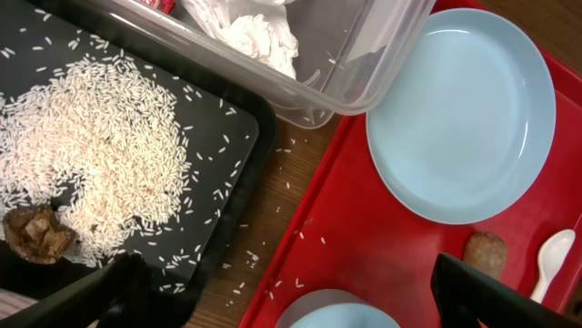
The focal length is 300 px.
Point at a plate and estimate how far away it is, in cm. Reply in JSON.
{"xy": [459, 109], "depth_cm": 27.3}
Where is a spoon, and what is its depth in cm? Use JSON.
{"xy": [556, 255], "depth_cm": 29.8}
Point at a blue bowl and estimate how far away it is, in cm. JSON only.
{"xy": [337, 312], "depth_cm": 22.5}
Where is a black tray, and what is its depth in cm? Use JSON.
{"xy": [259, 163], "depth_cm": 24.3}
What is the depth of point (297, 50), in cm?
23.0
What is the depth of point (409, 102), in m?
0.263
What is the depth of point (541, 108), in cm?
27.0
